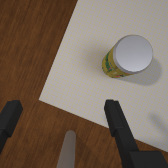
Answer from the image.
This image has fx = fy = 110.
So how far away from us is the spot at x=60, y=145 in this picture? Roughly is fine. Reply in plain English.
From the viewpoint of this photo, the spot at x=60, y=145 is 964 mm away.
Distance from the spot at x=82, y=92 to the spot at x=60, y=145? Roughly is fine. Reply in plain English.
The straight-line distance between the spot at x=60, y=145 and the spot at x=82, y=92 is 837 mm.
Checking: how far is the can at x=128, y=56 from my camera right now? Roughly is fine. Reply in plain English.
In this image, the depth of the can at x=128, y=56 is roughly 218 mm.
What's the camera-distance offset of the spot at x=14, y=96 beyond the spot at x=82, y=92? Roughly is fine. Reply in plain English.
How much farther the spot at x=14, y=96 is than the spot at x=82, y=92 from the camera: 632 mm.
